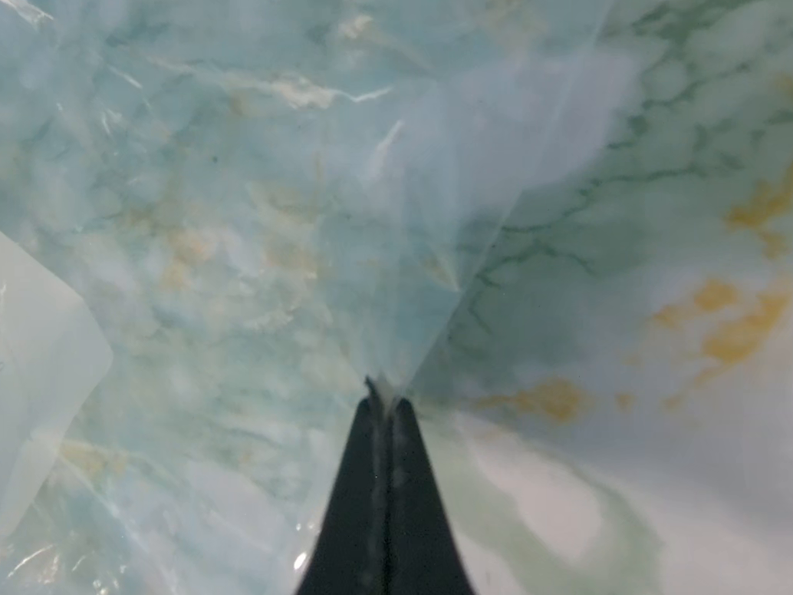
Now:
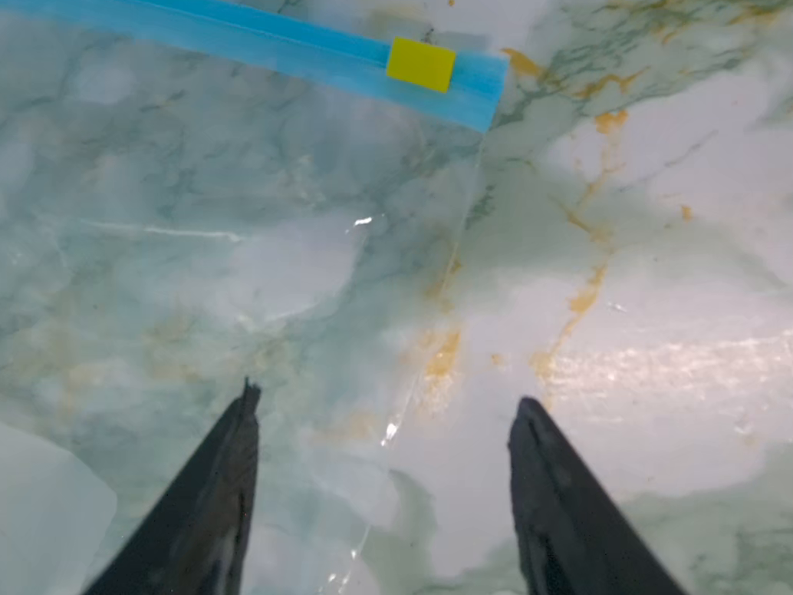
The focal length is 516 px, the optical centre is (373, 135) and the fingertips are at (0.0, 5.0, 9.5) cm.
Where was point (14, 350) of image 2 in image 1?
[82, 201]
